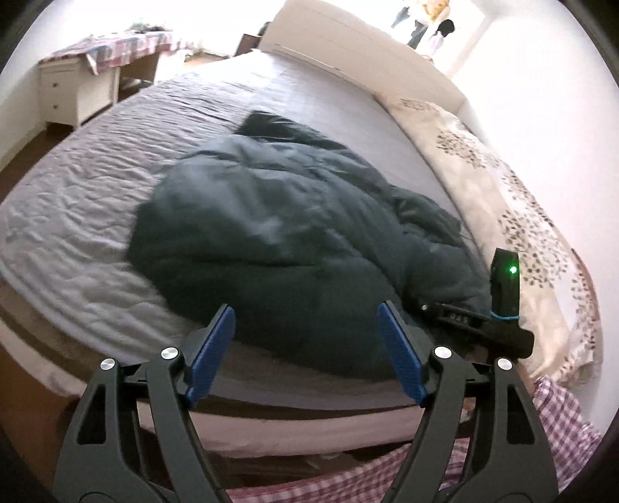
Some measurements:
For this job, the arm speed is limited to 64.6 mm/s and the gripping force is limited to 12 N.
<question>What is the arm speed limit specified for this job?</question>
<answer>64.6 mm/s</answer>
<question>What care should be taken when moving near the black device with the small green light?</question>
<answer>Avoid knocking or squeezing it.</answer>
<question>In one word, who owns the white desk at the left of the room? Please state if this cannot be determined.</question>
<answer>Unknown</answer>
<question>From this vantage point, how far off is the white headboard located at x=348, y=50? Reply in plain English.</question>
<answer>Maybe 1341 mm.</answer>
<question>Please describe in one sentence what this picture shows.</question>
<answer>A dark, puffy padded garment lies on a bed with a grey quilted cover, with the blue-tipped fingers of a gripper in the foreground.</answer>
